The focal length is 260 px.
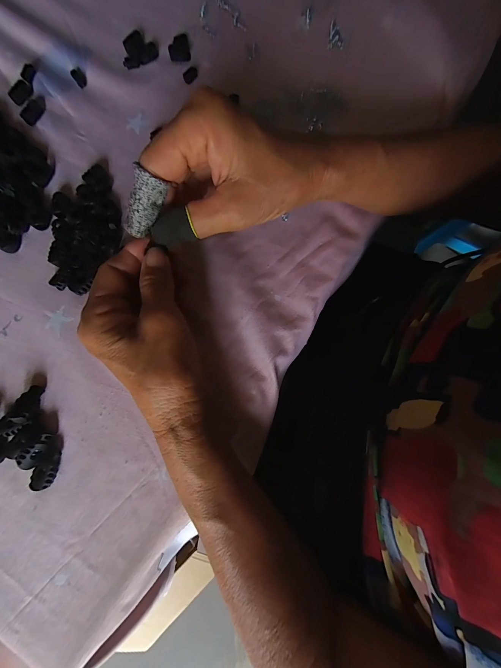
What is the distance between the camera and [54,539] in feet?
0.65

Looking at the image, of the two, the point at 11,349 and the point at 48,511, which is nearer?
the point at 48,511

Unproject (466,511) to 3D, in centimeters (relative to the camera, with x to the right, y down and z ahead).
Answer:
(9.1, 7.4, 11.1)

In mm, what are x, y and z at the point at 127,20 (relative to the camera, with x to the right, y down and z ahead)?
(-134, -342, 288)

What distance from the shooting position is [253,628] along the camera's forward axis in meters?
0.16

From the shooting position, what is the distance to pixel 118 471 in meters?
0.21

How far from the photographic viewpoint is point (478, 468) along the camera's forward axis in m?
0.11

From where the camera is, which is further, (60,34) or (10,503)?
(60,34)

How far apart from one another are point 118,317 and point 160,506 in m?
0.15

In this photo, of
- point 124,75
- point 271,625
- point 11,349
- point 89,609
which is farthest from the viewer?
point 124,75

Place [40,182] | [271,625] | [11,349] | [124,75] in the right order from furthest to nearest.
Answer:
[124,75]
[40,182]
[11,349]
[271,625]

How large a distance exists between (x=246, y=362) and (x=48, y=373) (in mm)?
167

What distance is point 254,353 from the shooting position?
0.745ft

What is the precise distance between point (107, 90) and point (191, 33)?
0.11 metres

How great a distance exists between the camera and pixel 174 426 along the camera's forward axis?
0.16 m

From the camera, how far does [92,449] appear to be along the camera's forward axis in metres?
0.21

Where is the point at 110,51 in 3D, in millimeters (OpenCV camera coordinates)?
(-149, -300, 280)

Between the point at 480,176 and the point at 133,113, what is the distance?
0.33 m

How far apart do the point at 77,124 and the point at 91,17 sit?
140mm

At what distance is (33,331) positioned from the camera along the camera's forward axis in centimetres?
22.8

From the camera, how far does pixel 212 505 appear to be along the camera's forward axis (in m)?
0.16

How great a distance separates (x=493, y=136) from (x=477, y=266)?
0.13 metres
